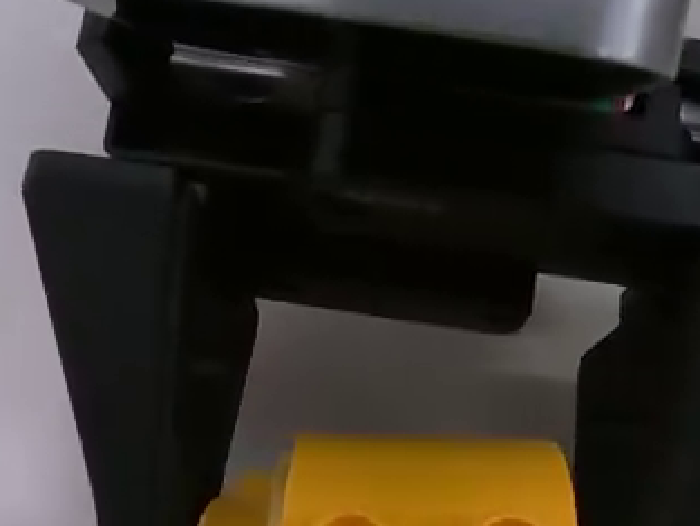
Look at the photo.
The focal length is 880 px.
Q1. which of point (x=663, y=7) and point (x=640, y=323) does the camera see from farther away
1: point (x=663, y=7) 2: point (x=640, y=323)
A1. 2

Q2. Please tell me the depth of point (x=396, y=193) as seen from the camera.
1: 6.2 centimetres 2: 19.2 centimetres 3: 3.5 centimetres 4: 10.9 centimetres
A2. 4

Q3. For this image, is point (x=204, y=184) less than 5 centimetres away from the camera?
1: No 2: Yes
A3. 1

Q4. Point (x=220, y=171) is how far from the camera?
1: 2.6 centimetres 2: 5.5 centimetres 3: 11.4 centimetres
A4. 3

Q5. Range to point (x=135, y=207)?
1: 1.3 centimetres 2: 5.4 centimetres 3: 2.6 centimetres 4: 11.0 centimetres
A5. 4

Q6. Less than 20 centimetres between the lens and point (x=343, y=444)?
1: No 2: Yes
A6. 2

